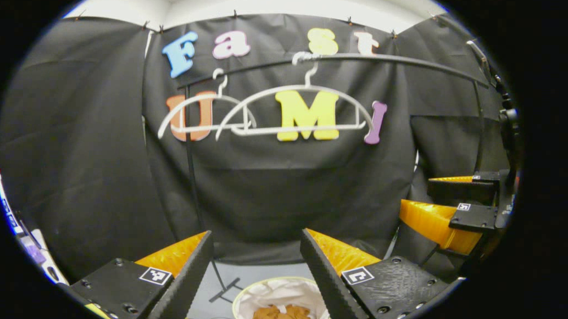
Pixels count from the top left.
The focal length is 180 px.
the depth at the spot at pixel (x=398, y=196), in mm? That's 888 millimetres.
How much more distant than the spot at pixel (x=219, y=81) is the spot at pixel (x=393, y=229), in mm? My estimate is 118 millimetres.
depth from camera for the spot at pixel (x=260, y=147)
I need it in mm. Around 844 millimetres.
